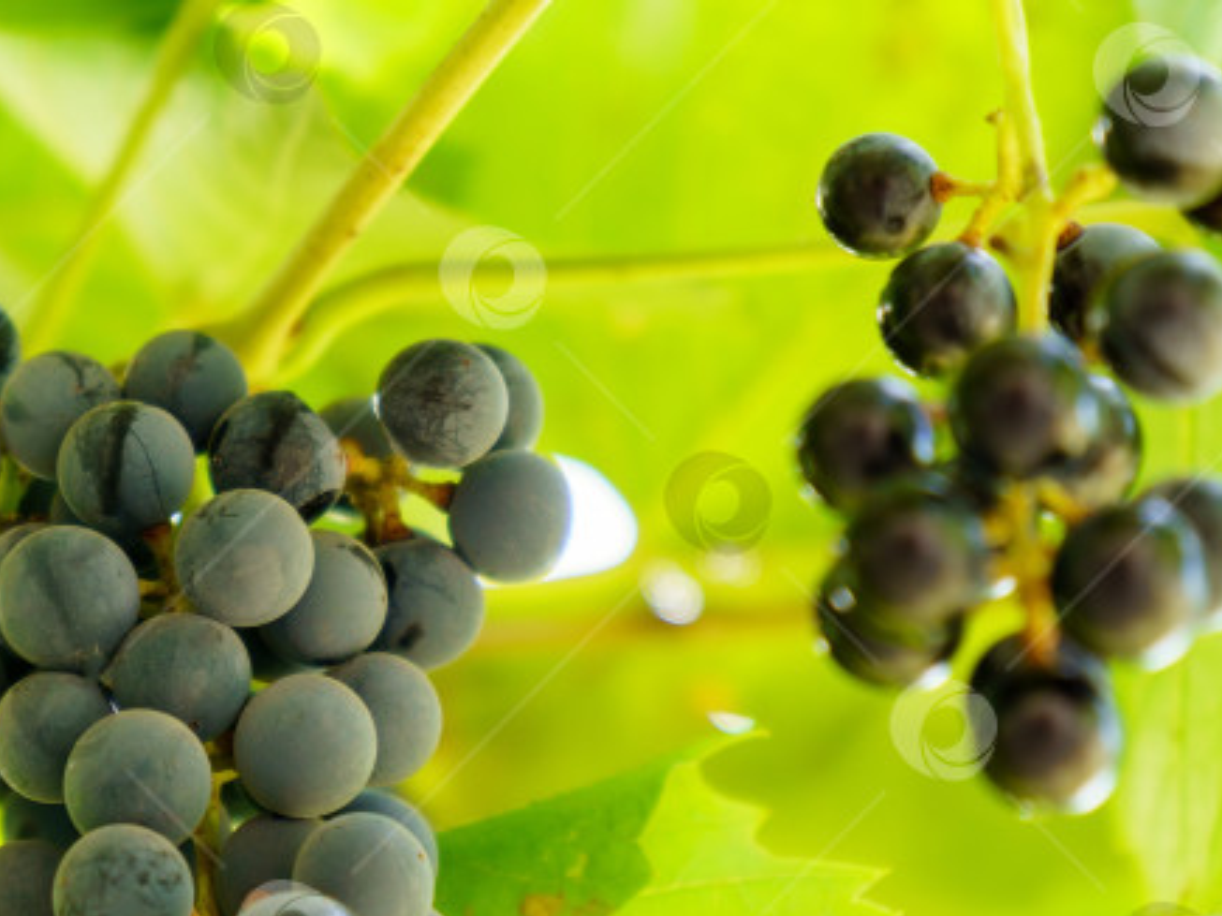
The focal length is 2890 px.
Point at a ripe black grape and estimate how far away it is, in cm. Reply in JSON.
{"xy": [945, 307], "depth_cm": 27.6}
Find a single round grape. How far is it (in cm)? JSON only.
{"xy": [1049, 726], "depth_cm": 24.7}
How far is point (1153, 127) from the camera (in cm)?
27.5
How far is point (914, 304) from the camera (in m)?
0.279
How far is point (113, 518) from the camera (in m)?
0.315
